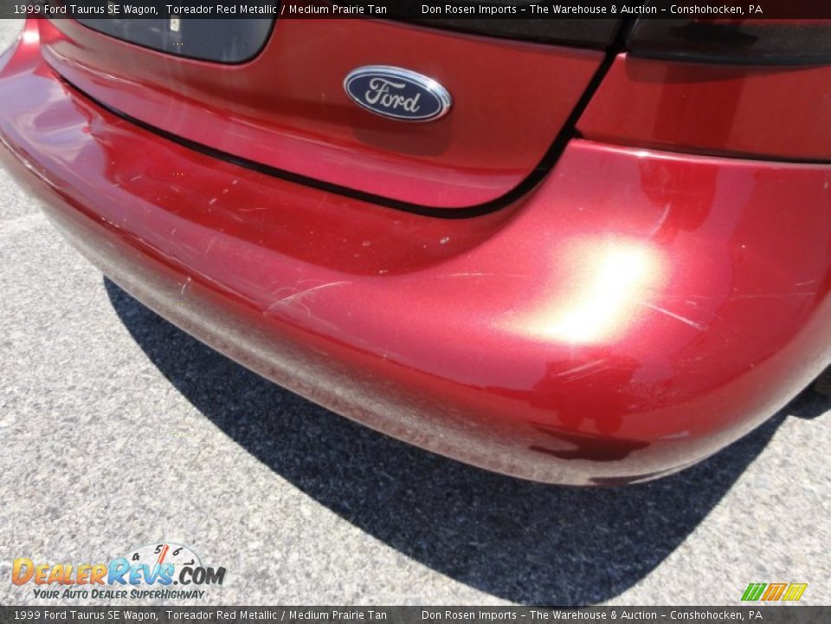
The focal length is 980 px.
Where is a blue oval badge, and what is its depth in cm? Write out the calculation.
Location: (397, 93)
Edge pixels: (344, 81), (450, 105)
Apparent size = sqrt((450 - 344)**2 + (105 - 81)**2) = 109 px
Real size ~ 13.5 cm
Depth = focal length * real size / apparent size = 980 * 13.5 / 109 = 121.4 cm
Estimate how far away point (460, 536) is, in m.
1.588
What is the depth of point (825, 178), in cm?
114.3
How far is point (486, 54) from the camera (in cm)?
115.5
